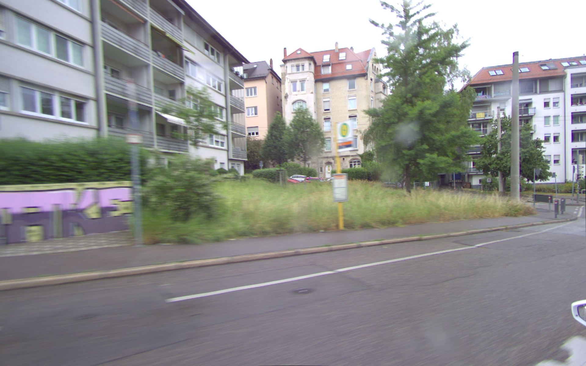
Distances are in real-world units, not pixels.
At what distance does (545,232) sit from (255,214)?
10044 millimetres

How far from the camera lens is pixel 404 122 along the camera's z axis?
54.5ft

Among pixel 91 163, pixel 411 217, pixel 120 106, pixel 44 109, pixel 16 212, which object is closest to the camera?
pixel 16 212

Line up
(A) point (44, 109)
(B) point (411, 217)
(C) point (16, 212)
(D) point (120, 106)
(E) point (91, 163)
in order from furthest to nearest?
(D) point (120, 106)
(A) point (44, 109)
(B) point (411, 217)
(E) point (91, 163)
(C) point (16, 212)

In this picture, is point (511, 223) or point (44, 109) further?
point (44, 109)

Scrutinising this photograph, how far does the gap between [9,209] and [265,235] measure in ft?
19.0

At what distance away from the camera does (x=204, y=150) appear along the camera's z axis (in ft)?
92.1

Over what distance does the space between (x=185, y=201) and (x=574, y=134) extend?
64.5m

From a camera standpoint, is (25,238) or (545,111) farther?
(545,111)

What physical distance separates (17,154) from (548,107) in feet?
213

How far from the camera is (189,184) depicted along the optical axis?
841 centimetres

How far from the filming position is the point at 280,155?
2268 cm

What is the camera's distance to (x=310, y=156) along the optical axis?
18555 mm

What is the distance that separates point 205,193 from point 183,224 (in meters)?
1.13

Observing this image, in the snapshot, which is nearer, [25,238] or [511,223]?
[25,238]

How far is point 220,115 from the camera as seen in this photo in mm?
11097

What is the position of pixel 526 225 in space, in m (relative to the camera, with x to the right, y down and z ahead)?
(9.62, 1.62, 12.47)

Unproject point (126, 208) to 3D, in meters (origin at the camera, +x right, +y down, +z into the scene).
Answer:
(-4.35, 0.58, 7.74)

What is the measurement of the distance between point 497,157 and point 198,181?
1683 inches

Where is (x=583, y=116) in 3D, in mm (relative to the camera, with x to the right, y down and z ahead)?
(46811, -10797, 48785)

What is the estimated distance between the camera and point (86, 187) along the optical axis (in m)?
7.28

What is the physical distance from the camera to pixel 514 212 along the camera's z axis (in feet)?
53.4

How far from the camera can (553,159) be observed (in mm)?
49914
